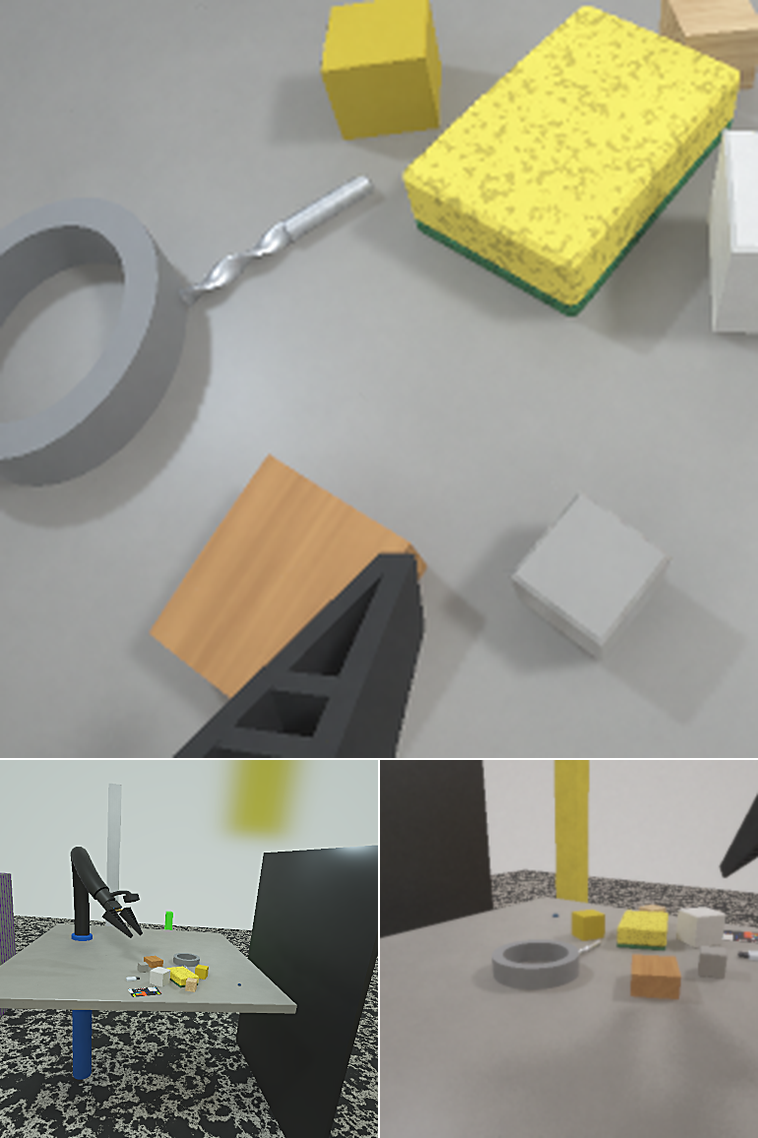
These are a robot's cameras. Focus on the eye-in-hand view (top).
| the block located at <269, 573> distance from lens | 0.217 m |
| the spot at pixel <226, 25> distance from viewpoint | 0.367 m |
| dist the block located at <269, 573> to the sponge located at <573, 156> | 0.151 m |
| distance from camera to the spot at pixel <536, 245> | 0.238 m |
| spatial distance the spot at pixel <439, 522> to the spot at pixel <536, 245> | 0.084 m |
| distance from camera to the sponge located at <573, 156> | 0.250 m |
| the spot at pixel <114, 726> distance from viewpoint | 0.234 m |
